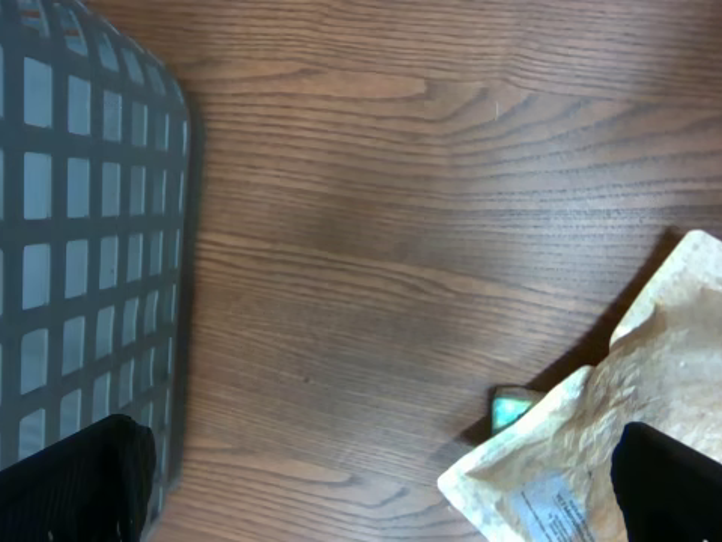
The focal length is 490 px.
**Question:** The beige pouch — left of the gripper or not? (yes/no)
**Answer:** no

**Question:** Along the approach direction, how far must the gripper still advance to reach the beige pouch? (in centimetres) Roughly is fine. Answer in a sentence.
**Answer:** Projected onto the approach axis, the distance from the fingertips to the beige pouch comes to 12 cm.

